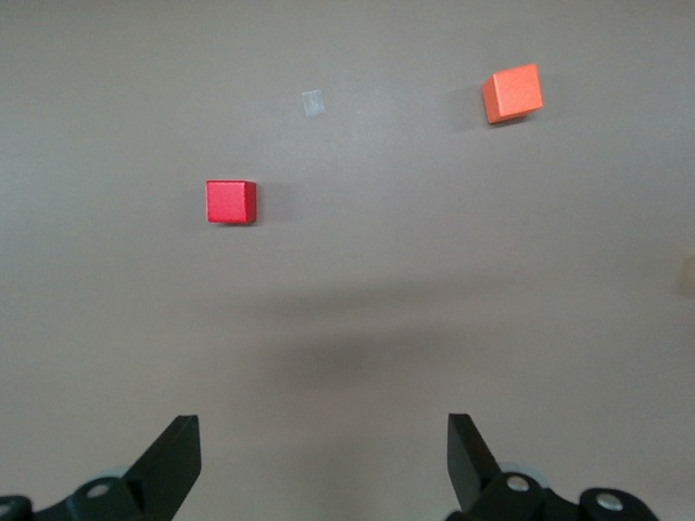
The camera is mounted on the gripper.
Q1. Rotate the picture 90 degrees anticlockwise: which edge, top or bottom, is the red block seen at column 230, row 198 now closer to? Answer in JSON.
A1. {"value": "bottom"}

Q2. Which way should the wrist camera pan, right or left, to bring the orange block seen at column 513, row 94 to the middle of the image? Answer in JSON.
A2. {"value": "right"}

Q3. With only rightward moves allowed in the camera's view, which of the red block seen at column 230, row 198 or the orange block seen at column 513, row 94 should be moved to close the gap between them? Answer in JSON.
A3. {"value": "the red block"}

